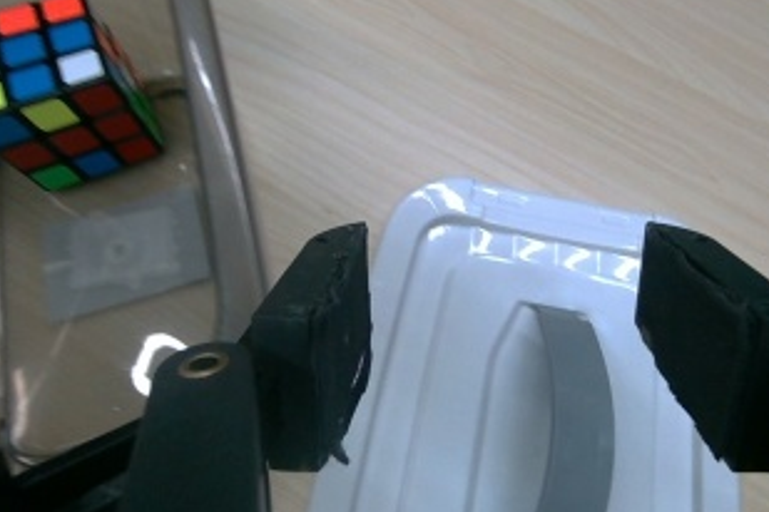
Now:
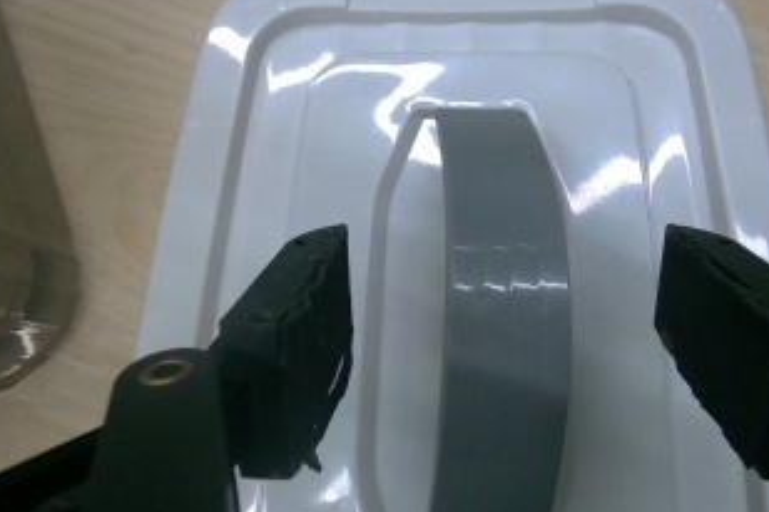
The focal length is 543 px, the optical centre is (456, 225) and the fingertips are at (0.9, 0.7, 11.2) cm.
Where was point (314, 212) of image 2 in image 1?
[445, 360]
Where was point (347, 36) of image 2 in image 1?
[479, 239]
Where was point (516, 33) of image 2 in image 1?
[587, 258]
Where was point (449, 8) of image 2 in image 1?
[548, 235]
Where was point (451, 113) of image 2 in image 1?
[543, 307]
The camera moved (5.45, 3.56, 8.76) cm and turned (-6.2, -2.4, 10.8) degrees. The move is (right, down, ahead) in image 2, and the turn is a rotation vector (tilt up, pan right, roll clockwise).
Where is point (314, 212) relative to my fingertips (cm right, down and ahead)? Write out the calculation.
Match in image 1: (445, 360)
Lens distortion: small
Corrected for the turn = (445, 360) rotated by (6.2, 2.4, -10.8) degrees = (487, 297)
Parallax in x = 487 - 314 = 173 px
Pixels from centre = 487 - 456 = 31 px
Depth = (focal length · move right - pixels from centre · move ahead) / parallax = (543 · 5.45 - 31 · 8.76) / 173 = (2959.35 - 271.56) / 173 = 2687.79 / 173 = 15.5 cm
Right of the camera = (x - centre x) · depth / focal length = (314 - 456) · 15.5 / 543 = -4.1 cm
Down from the camera = (y - centre y) · depth / focal length = (212 - 225) · 15.5 / 543 = -0.4 cm
Offset = (right, down, depth) - fingertips = (-4.1, -0.4, 15.5) - (0.9, 0.7, 11.2) = (-5.0, -1.1, 4.3) cm
Would closing now pinch that exact spot? no
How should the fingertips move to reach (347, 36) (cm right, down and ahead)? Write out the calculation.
Match in image 1: (479, 239)
Lens distortion: small
Corrected for the turn = (479, 239) rotated by (6.2, 2.4, -10.8) degrees = (499, 174)
Parallax in x = 499 - 347 = 152 px
Pixels from centre = 499 - 456 = 43 px
Depth = (focal length · move right - pixels from centre · move ahead) / parallax = (543 · 5.45 - 43 · 8.76) / 152 = (2959.35 - 376.68) / 152 = 2582.67 / 152 = 17.0 cm
Right of the camera = (x - centre x) · depth / focal length = (347 - 456) · 17.0 / 543 = -3.4 cm
Down from the camera = (y - centre y) · depth / focal length = (36 - 225) · 17.0 / 543 = -5.9 cm
Offset = (right, down, depth) - fingertips = (-3.4, -5.9, 17.0) - (0.9, 0.7, 11.2) = (-4.3, -6.6, 5.8) cm
Would closing now pinch that exact spot? no
